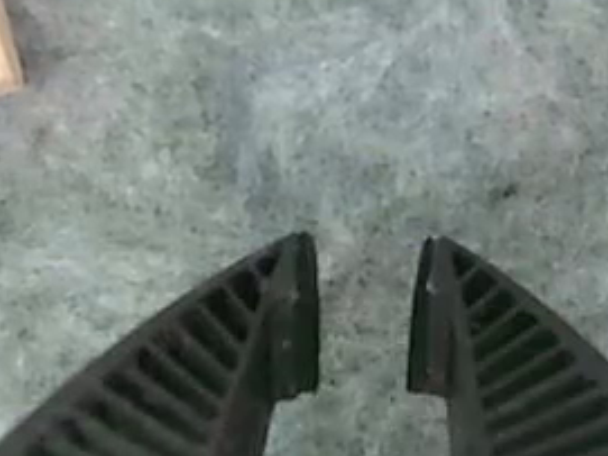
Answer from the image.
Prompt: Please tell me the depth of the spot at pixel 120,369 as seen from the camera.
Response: About 10.4 cm

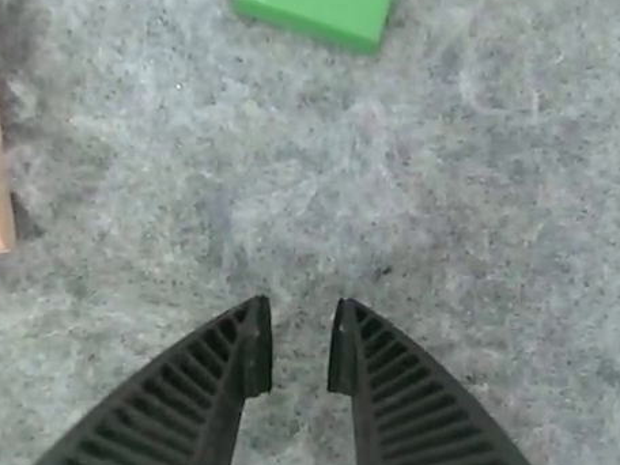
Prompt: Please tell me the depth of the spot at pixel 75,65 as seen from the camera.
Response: About 14.3 cm

